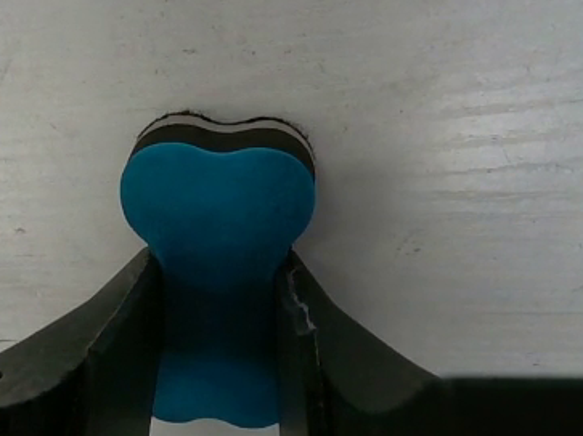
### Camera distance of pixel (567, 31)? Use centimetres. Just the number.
12.7

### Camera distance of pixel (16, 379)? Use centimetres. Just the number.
7.3

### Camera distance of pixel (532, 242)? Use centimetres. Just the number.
14.5

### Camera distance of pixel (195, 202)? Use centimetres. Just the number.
12.0

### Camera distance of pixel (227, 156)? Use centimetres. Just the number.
11.7

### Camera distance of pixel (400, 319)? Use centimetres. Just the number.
15.6

